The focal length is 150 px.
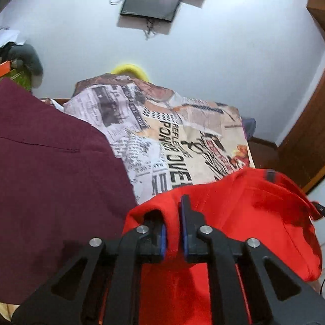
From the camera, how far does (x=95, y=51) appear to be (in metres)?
0.872

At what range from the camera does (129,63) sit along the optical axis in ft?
3.267

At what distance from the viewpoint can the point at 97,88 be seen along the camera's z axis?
0.420m

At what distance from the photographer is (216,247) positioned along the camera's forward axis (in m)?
0.060

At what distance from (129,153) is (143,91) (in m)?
0.304

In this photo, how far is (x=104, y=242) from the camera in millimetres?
67

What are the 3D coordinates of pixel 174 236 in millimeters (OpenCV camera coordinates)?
(7, 43, 82)

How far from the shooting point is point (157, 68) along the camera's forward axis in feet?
3.464

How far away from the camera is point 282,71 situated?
101.0 cm

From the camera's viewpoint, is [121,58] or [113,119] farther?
[121,58]

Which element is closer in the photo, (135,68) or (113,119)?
(113,119)

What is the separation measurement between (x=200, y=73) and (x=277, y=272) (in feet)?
4.440

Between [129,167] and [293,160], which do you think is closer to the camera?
[129,167]

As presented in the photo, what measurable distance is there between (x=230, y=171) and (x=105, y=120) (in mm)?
395

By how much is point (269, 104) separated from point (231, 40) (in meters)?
0.859

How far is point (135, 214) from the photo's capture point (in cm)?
9.7

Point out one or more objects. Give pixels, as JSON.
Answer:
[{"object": "red fleece jacket", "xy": [250, 220]}]

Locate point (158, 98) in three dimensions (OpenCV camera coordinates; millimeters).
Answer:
(-19, -244, 555)
